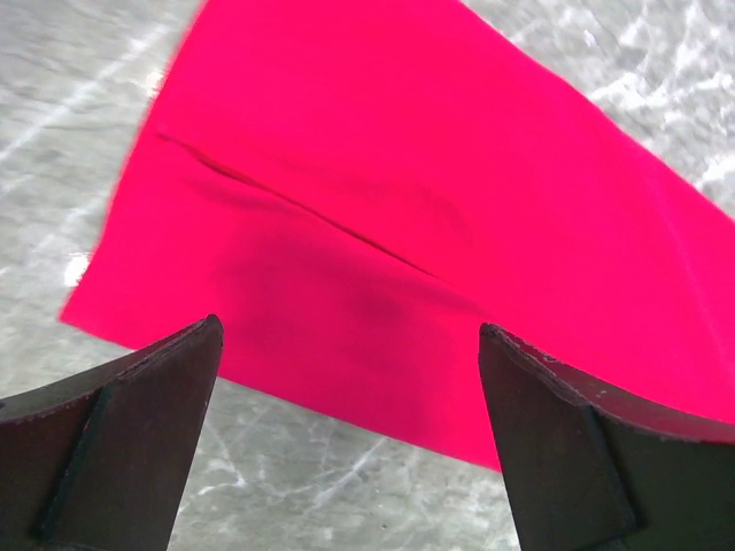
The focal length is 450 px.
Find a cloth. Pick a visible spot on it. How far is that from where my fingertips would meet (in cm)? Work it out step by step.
Where the fingertips would meet: at (348, 331), depth ≈ 14.9 cm
Cloth: at (361, 183), depth ≈ 23.1 cm
Ahead = object depth - fingertip depth = 23.1 - 14.9 = 8.2 cm
Right of the fingertips ≈ 0.3 cm
Down from the fingertips ≈ -6.7 cm
Distance = sqrt(ahead^2 + right^2 + down^2) = sqrt(8.2^2 + 0.3^2 + (-6.7)^2) = 10.6 cm
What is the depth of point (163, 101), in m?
0.205
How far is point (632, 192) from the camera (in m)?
0.269
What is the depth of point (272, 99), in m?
0.215
